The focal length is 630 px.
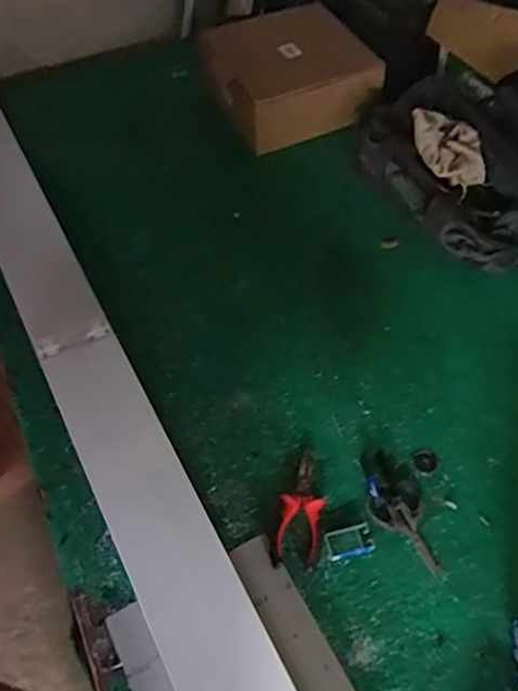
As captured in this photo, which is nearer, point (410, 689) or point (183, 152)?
point (410, 689)

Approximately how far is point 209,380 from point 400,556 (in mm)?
342

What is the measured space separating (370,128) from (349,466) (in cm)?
56.5

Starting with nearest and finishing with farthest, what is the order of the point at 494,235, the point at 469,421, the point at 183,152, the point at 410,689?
the point at 410,689
the point at 469,421
the point at 494,235
the point at 183,152

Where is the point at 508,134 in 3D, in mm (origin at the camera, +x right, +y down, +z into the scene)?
(375, -315, 947)

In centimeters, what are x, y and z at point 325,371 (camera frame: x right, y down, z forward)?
(9.3, 3.7, 86.8)

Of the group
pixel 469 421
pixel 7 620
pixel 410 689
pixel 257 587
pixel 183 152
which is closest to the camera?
pixel 410 689

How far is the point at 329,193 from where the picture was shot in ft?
3.521

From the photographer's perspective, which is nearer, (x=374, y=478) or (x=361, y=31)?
(x=374, y=478)

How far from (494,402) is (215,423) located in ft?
1.216

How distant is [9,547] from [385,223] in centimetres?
103.1

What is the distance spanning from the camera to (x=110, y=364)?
2.753ft

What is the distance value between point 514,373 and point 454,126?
0.404 m

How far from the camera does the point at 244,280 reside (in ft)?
3.222

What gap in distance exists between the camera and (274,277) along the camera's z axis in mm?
985

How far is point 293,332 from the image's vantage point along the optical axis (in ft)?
3.008

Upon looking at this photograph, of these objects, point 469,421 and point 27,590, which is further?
point 27,590

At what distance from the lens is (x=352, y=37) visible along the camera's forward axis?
1.183 meters

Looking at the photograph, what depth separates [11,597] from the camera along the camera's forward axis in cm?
132.5

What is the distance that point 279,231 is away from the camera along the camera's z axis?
104.3 cm

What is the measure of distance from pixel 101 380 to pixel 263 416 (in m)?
0.224

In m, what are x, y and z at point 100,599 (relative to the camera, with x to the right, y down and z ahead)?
(-0.177, 0.285, 0.689)

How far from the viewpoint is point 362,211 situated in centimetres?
103.0
